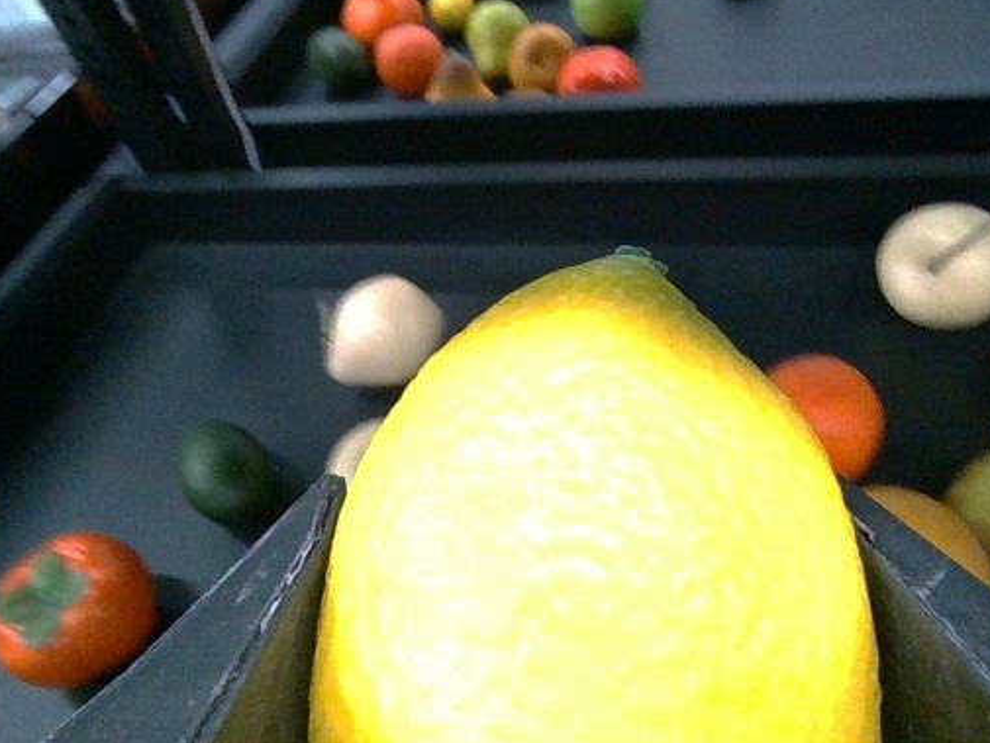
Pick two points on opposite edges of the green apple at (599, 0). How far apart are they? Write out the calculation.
Physical size ≈ 9.3 cm
Opposite edges: (569, 0), (642, 0)
Size in the image = 642 - 569 = 73 px
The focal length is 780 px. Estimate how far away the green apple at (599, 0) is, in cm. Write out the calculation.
Distance = focal length × physical size / size in the image = 780 × 9.3 / 73 = 99.4 cm
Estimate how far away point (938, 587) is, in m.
0.074
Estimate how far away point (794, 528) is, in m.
0.074
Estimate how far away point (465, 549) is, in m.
0.071
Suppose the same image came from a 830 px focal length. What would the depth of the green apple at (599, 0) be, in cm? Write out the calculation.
Distance = focal length × physical size / size in the image = 830 × 9.3 / 73 = 105.7 cm
